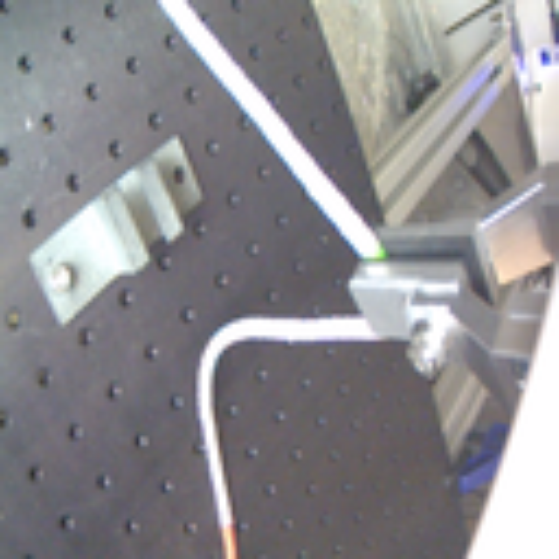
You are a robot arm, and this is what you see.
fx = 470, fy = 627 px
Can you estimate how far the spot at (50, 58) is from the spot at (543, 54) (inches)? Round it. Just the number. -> 24
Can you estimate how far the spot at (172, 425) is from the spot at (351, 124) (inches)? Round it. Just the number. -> 8
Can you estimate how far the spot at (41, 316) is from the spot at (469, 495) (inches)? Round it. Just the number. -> 35
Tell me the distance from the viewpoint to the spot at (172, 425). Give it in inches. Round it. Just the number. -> 9
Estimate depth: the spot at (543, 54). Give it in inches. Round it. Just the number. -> 21
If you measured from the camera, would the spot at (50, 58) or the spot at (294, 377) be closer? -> spot at (50, 58)
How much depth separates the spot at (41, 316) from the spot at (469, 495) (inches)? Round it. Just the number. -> 26
